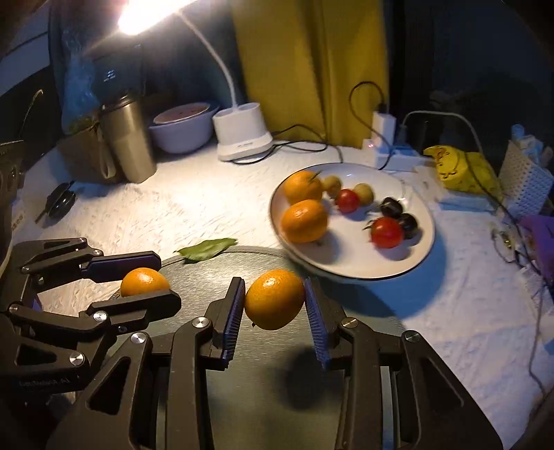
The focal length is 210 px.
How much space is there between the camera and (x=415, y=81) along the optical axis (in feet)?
0.875

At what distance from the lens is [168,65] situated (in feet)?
1.156

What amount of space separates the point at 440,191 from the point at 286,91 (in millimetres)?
302

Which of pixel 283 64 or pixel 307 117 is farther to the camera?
pixel 307 117

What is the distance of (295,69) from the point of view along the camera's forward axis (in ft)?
0.925

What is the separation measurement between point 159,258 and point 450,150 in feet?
1.252

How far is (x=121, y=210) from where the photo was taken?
0.277m

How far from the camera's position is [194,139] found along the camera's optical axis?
1.196 ft

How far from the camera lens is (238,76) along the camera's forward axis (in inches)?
13.07

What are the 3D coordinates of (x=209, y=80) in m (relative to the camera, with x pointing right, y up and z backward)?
(-0.123, 0.279, -0.325)

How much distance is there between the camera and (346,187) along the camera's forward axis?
0.854ft

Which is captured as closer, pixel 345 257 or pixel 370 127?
pixel 345 257

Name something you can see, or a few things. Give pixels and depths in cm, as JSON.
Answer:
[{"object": "desk lamp", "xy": [242, 132], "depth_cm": 36.1}, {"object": "green leaf", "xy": [206, 248], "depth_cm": 21.4}, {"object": "dark round tray", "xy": [263, 398], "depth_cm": 11.2}]

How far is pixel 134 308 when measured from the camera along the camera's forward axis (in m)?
0.086

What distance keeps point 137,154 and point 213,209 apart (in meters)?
0.192

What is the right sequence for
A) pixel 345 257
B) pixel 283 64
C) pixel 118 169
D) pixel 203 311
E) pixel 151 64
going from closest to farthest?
1. pixel 203 311
2. pixel 345 257
3. pixel 283 64
4. pixel 118 169
5. pixel 151 64

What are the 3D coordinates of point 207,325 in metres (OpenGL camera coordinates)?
(-0.027, -0.039, -0.075)

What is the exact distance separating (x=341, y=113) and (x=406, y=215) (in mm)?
236
